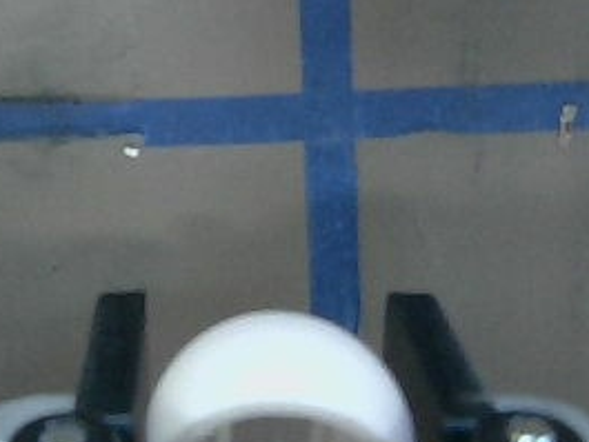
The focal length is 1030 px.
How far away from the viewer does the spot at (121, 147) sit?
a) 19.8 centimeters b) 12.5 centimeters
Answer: a
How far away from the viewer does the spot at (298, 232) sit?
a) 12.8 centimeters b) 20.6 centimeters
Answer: b
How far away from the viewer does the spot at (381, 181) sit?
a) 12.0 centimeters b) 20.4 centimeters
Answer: b
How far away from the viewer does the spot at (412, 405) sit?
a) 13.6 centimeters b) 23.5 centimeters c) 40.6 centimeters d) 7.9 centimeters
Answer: a
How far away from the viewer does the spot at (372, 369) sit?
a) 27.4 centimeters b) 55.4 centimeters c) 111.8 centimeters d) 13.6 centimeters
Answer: d
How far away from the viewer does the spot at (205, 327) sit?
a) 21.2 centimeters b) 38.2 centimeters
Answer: a
